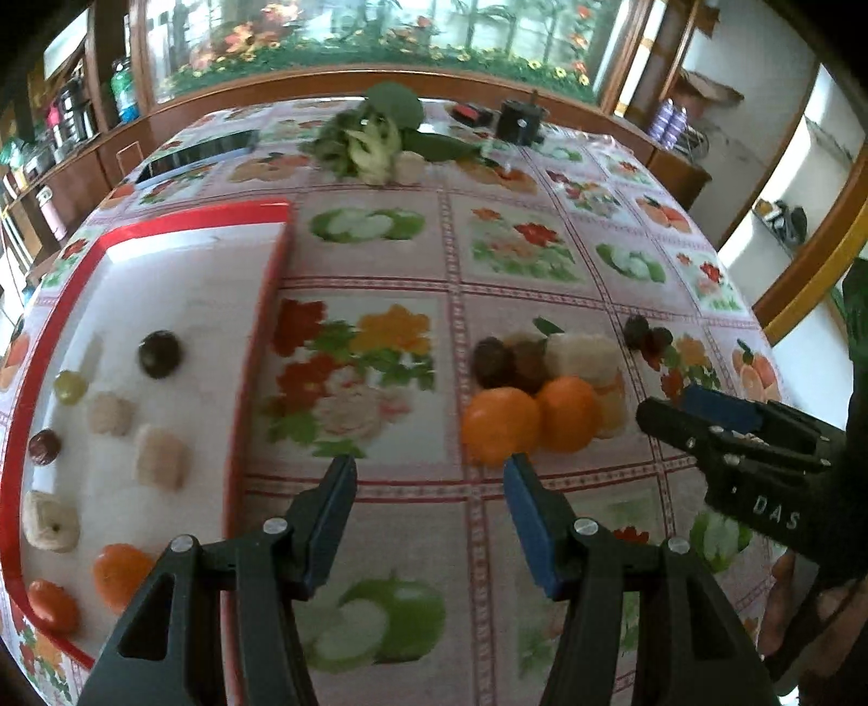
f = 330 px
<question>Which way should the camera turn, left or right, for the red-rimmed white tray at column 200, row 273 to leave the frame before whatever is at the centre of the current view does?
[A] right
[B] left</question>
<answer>[A] right</answer>
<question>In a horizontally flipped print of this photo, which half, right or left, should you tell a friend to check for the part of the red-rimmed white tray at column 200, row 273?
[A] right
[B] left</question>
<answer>[A] right</answer>
